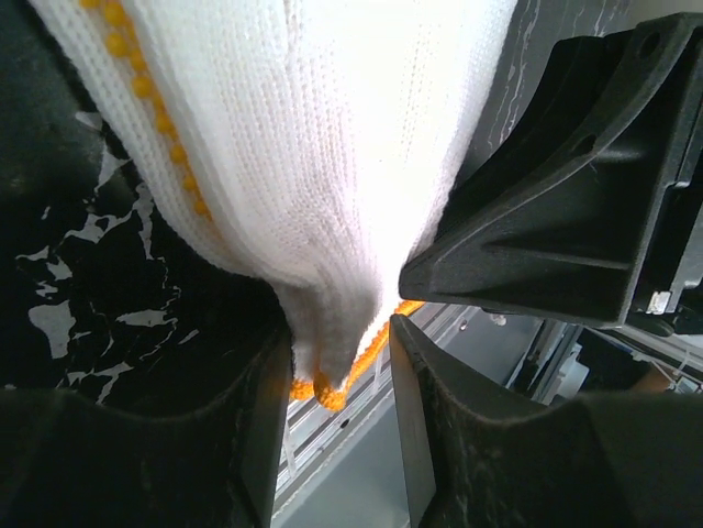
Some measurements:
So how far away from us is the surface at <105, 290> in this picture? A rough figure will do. 0.09 m
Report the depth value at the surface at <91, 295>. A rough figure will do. 0.09 m
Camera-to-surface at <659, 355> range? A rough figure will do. 0.62 m
